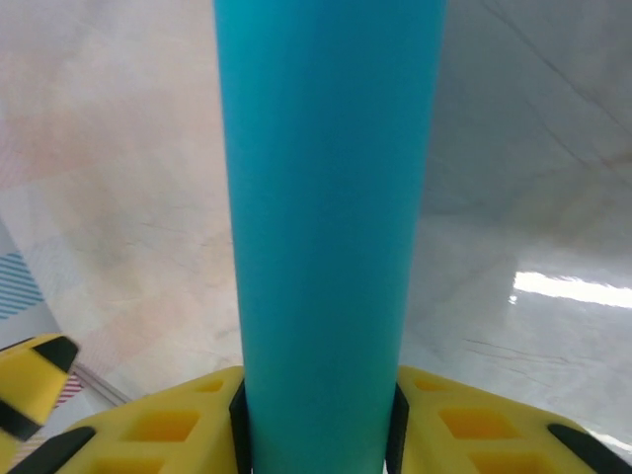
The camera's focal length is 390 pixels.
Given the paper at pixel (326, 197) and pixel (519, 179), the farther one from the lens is pixel (519, 179).
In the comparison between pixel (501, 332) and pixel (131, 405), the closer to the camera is pixel (131, 405).
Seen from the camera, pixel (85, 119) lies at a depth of 9.6 in.
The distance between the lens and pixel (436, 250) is 5.1 in.
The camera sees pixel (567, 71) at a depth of 3.5 in.
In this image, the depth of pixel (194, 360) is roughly 11.7 in.
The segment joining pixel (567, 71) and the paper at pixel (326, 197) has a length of 2.9 in.
